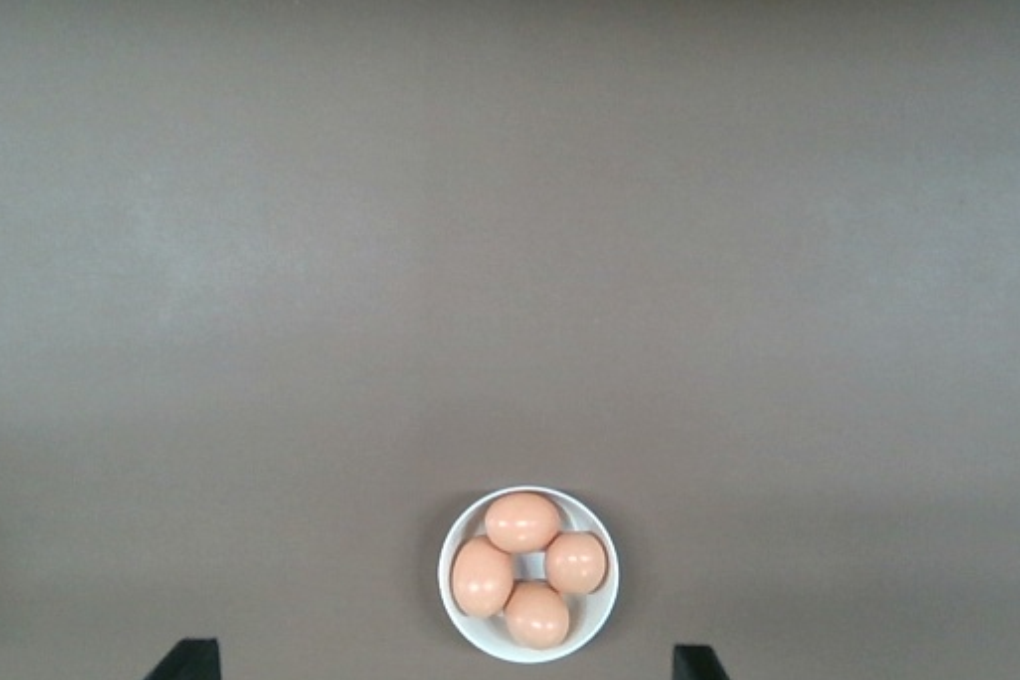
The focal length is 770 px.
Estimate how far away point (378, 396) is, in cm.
55.3
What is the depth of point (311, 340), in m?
0.553
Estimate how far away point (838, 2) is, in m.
0.528
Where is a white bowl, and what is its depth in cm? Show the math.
Pixel: (589, 611)
Endpoints: (438, 574), (617, 574)
Apparent size = 617 − 438 = 179 px
Physical size ≈ 12.0 cm
Distance from the camera = focal length × physical size / apparent size = 770 × 12.0 / 179 = 51.6 cm
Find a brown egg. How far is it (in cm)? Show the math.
Pixel: (535, 615)
Endpoints: (537, 583), (537, 649)
Apparent size = 649 − 583 = 66 px
Physical size ≈ 4.2 cm
Distance from the camera = focal length × physical size / apparent size = 770 × 4.2 / 66 = 49.0 cm
